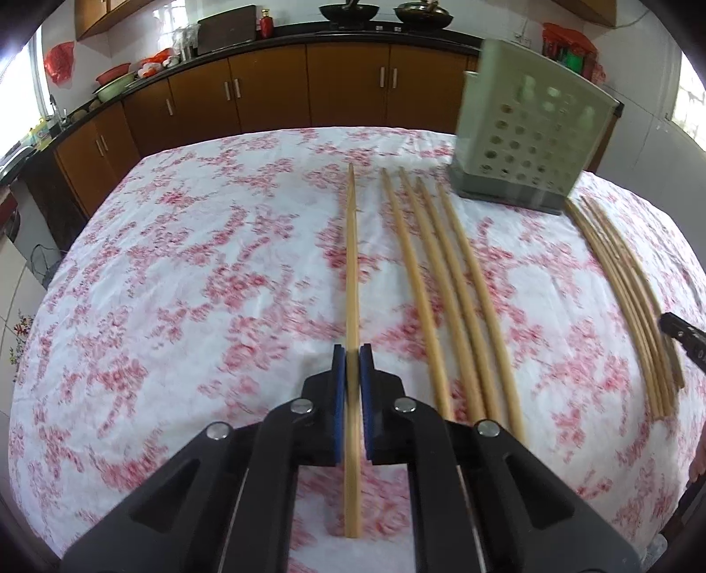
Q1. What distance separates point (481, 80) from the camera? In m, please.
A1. about 0.135 meters

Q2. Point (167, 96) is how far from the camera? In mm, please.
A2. about 910 millimeters

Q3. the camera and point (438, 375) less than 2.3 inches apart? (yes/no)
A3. no

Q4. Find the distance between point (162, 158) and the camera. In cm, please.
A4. about 28.1 centimeters

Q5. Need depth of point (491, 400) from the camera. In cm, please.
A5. about 11.2 centimeters

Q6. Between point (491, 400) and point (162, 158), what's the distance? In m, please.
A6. about 0.444 meters

